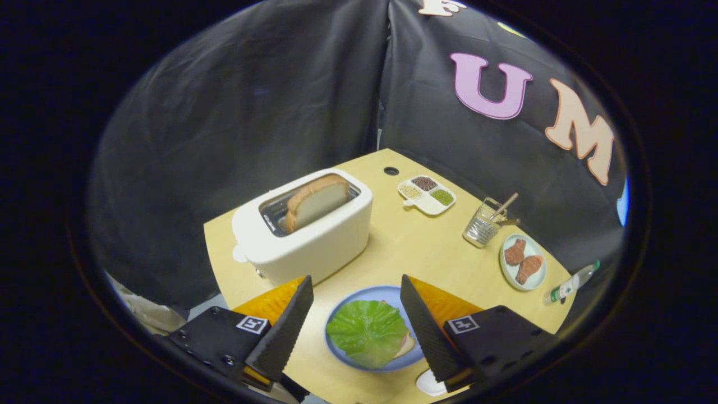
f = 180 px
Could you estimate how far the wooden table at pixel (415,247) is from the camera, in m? 0.410 meters
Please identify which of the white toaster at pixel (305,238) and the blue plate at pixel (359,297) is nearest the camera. the white toaster
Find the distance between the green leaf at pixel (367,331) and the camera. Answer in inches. 9.1 inches
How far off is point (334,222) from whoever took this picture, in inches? 9.2 inches
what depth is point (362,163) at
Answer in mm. 666 millimeters
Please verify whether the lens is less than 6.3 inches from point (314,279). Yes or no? no
